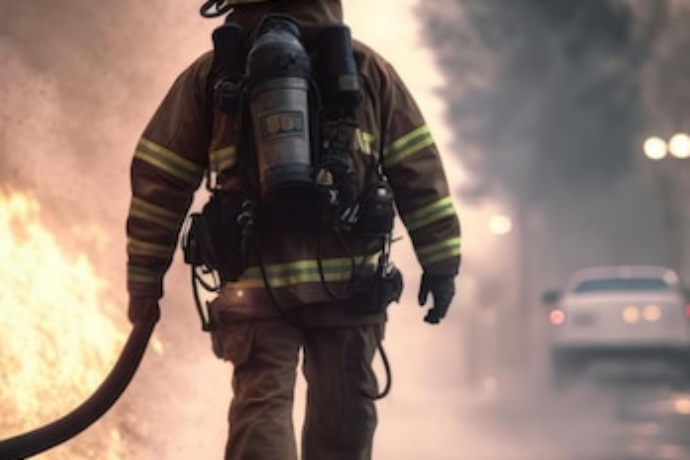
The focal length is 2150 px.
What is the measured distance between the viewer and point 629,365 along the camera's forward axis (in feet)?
80.0

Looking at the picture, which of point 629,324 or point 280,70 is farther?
point 629,324

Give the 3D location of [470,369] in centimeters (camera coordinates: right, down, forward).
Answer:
(182, 202, 3102)

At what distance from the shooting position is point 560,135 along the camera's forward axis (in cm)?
4499

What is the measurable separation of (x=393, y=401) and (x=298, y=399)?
941cm

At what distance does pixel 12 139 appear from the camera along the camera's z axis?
1083 centimetres

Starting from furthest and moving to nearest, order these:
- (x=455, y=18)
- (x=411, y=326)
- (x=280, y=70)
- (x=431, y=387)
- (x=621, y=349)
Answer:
1. (x=455, y=18)
2. (x=431, y=387)
3. (x=621, y=349)
4. (x=411, y=326)
5. (x=280, y=70)

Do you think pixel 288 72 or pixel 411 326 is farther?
pixel 411 326

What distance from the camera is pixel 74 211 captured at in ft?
35.0

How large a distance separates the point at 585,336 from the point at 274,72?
1807 centimetres

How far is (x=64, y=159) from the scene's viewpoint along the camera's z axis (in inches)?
430

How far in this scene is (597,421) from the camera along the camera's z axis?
63.4 feet

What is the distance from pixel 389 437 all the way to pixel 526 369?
24.6 metres

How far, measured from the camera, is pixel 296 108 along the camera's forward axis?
6.55 metres

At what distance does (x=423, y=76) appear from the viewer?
502 inches

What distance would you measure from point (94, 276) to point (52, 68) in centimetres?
140

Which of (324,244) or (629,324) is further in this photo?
(629,324)

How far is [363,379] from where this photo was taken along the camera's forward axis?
23.1ft

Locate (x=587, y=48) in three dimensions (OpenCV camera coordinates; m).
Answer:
(4.88, -3.64, 43.42)

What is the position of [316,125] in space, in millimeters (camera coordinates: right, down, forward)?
(-90, -327, 6769)

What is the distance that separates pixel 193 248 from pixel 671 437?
10214mm

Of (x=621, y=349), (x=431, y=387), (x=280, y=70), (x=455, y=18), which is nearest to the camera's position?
(x=280, y=70)

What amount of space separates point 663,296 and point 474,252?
35615mm
